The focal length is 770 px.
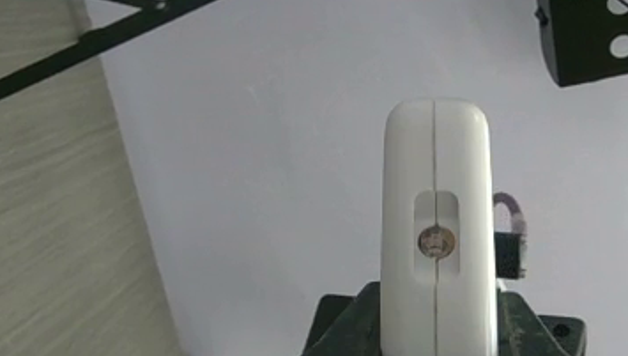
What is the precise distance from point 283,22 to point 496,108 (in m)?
0.234

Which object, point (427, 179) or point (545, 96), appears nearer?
point (427, 179)

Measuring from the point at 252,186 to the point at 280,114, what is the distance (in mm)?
86

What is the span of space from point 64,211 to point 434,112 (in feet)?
2.044

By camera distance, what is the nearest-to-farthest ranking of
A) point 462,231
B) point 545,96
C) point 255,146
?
point 462,231
point 545,96
point 255,146

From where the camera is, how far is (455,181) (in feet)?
0.373

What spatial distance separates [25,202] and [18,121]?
0.065 metres

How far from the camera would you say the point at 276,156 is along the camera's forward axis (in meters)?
0.832

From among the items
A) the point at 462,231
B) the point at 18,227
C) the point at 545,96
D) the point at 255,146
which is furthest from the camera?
the point at 255,146

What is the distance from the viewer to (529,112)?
0.772 m

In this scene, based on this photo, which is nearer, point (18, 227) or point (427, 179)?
point (427, 179)

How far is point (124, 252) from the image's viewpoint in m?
0.783

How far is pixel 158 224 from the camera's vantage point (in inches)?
34.12

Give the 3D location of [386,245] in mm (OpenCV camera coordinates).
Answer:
(11, 10, 114)

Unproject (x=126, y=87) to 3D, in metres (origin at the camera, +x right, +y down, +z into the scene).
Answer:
(-0.186, -0.092, 0.835)

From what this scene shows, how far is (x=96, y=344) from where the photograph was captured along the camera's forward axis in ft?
2.319

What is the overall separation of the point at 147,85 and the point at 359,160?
0.758 ft

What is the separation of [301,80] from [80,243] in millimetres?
265

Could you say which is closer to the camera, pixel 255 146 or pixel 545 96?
pixel 545 96

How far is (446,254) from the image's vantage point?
0.110 meters

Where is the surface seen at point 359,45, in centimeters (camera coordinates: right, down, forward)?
(5.0, -13.5, 78.9)

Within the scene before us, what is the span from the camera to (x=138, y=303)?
2.608ft

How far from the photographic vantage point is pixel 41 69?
575 mm
